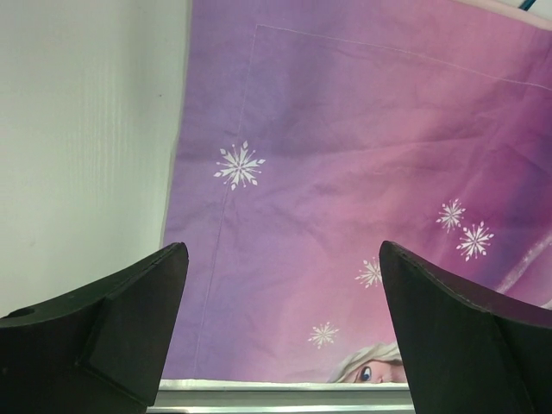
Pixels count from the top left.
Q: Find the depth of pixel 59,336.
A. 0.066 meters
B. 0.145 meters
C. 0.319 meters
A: A.
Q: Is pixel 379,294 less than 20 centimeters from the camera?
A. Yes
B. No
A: B.
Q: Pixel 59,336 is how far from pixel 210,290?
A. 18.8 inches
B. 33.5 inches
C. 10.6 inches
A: C.
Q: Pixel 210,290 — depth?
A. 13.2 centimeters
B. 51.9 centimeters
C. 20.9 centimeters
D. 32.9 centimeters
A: D.
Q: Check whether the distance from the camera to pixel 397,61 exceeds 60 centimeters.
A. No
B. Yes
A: A.
